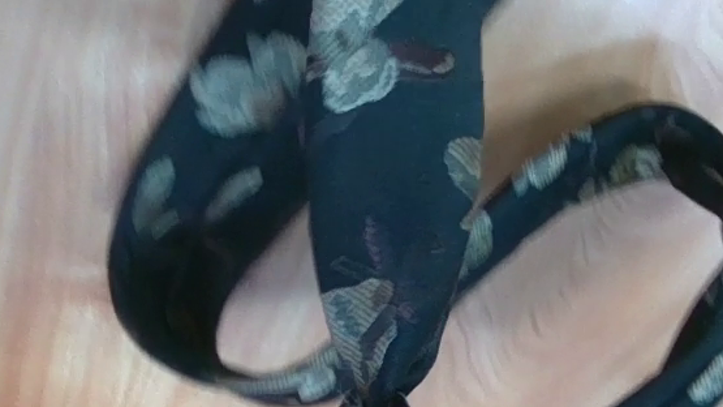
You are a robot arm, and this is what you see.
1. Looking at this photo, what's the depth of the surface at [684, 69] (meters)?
0.203
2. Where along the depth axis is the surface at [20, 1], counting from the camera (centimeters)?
19.0
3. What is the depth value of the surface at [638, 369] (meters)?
0.266
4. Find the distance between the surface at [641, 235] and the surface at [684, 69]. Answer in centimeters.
5.0
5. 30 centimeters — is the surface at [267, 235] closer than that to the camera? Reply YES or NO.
YES.
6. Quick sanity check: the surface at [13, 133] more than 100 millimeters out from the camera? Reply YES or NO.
YES.
